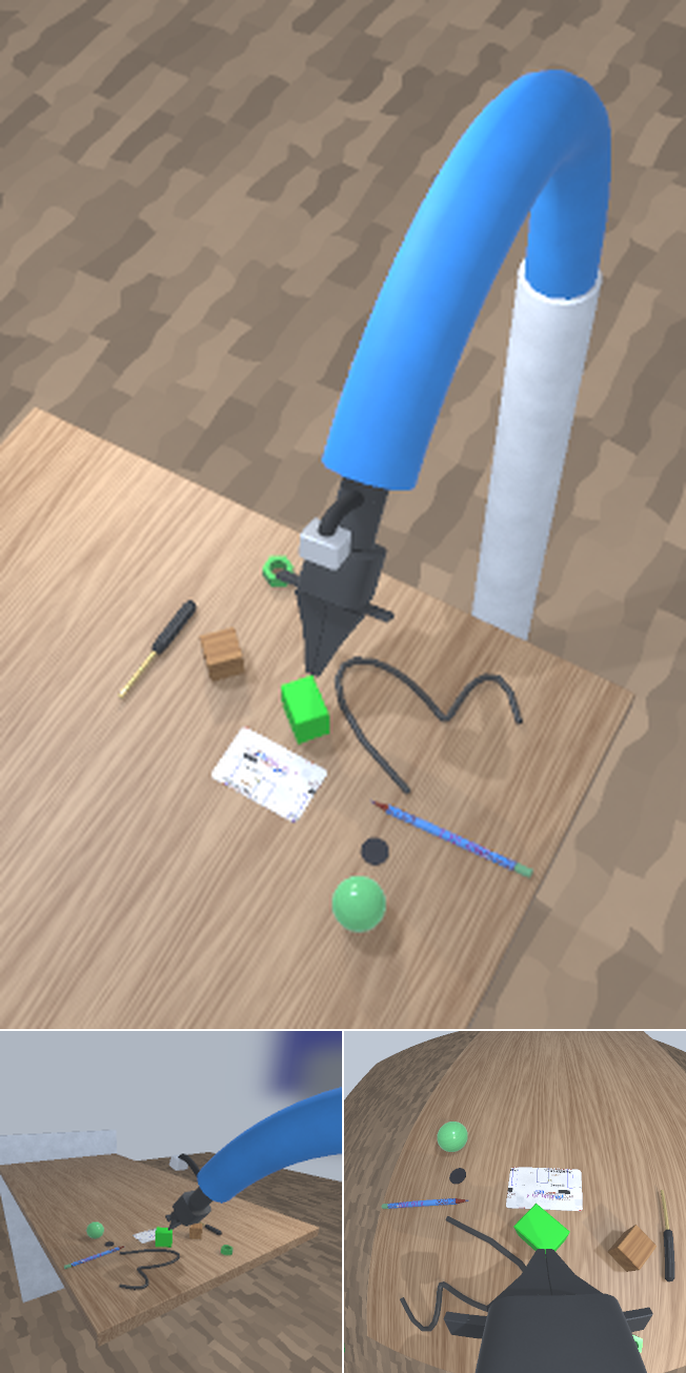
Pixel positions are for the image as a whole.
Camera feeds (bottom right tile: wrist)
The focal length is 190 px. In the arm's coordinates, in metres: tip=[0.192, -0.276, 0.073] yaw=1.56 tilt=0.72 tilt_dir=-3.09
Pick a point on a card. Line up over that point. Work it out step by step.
Card: at (545, 1189)
Going straight down, the gripper lands at: (545, 1252)
Error right in the picture: about 0.001 m
Error up in the picture: about 0.078 m
Picture right, in the arm's axes = (cos(yaw), sin(yaw)) = (cos(1.56), sin(1.56)) = (0.011, 1.000)
Picture up, in the arm's axes = (-sin(yaw), cos(yaw)) = (-1.000, 0.011)
Move = error right * picture right + error up * picture up = 0.001 * (0.011, 1.000) + 0.078 * (-1.000, 0.011) = (-0.078, 0.002) m
New position = tip + move = (0.192, -0.276) + (-0.078, 0.002) = (0.114, -0.274) m
Distance to move = sqrt((-0.078)^2 + 0.002^2) = 0.078 m
Lined up already (within 0.02 m)? 0.078 >= 0.02, so no
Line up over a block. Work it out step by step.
Block: at (541, 1230)
Going straight down, the gripper lands at: (545, 1252)
Error right in the picture: about -0.003 m
Error up in the picture: about 0.019 m
Picture right, in the arm's axes = (cos(yaw), sin(yaw)) = (cos(1.56), sin(1.56)) = (0.011, 1.000)
Picture up, in the arm's axes = (-sin(yaw), cos(yaw)) = (-1.000, 0.011)
Move = error right * picture right + error up * picture up = -0.003 * (0.011, 1.000) + 0.019 * (-1.000, 0.011) = (-0.019, -0.003) m
New position = tip + move = (0.192, -0.276) + (-0.019, -0.003) = (0.173, -0.279) m
Distance to move = sqrt((-0.019)^2 + (-0.003)^2) = 0.019 m
Lined up already (within 0.02 m)? 0.019 < 0.02, so yes
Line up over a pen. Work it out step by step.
Pen: at (424, 1202)
Going straight down, the gripper lands at: (545, 1252)
Error right in the picture: about -0.149 m
Error up in the picture: about 0.061 m
Picture right, in the arm's axes = (cos(yaw), sin(yaw)) = (cos(1.56), sin(1.56)) = (0.011, 1.000)
Picture up, in the arm's axes = (-sin(yaw), cos(yaw)) = (-1.000, 0.011)
Move = error right * picture right + error up * picture up = -0.149 * (0.011, 1.000) + 0.061 * (-1.000, 0.011) = (-0.063, -0.148) m
New position = tip + move = (0.192, -0.276) + (-0.063, -0.148) = (0.129, -0.424) m
Distance to move = sqrt((-0.063)^2 + (-0.148)^2) = 0.161 m
Lined up already (within 0.02 m)? 0.161 >= 0.02, so no
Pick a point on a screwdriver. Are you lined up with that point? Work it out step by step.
Screwdriver: at (668, 1244)
Going straight down, the gripper lands at: (545, 1252)
Error right in the picture: about 0.143 m
Error up in the picture: about 0.007 m
Picture right, in the arm's axes = (cos(yaw), sin(yaw)) = (cos(1.56), sin(1.56)) = (0.011, 1.000)
Picture up, in the arm's axes = (-sin(yaw), cos(yaw)) = (-1.000, 0.011)
Move = error right * picture right + error up * picture up = 0.143 * (0.011, 1.000) + 0.007 * (-1.000, 0.011) = (-0.005, 0.143) m
New position = tip + move = (0.192, -0.276) + (-0.005, 0.143) = (0.187, -0.133) m
Distance to move = sqrt((-0.005)^2 + 0.143^2) = 0.143 m
Lined up (within 0.02 m)? 0.143 >= 0.02, so no
